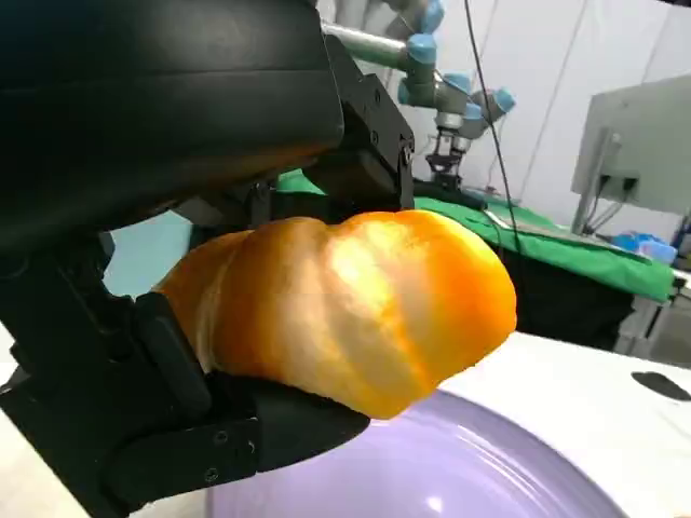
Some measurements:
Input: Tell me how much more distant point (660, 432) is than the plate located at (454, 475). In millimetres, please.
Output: 117
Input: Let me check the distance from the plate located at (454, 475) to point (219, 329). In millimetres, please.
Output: 201
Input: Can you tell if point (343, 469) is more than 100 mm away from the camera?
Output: Yes.
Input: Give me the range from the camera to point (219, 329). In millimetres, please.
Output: 95
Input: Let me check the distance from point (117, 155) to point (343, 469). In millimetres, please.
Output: 216
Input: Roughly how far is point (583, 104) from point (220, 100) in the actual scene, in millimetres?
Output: 2185
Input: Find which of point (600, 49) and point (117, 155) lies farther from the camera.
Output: point (600, 49)
